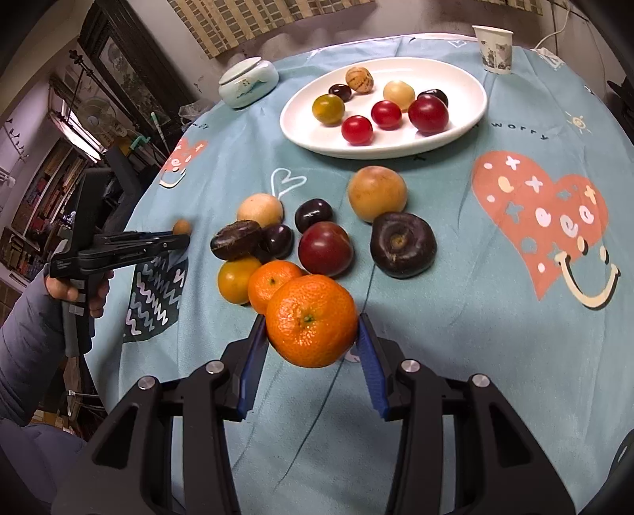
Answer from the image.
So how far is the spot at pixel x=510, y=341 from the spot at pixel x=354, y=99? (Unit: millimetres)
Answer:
Looks like 329mm.
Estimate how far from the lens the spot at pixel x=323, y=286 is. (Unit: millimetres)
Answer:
It's 110mm away.
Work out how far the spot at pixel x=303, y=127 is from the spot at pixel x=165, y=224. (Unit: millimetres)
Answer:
Straight line: 248mm.
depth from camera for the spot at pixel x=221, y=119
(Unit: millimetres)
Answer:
Roughly 450mm.
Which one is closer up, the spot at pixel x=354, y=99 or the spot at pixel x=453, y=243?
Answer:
The closer one is the spot at pixel x=453, y=243.
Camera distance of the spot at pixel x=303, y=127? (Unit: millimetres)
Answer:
It's about 272mm away.
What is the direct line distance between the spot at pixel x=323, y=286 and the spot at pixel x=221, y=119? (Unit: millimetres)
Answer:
514mm
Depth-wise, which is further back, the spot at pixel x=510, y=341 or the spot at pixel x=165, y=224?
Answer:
It would be the spot at pixel x=165, y=224.
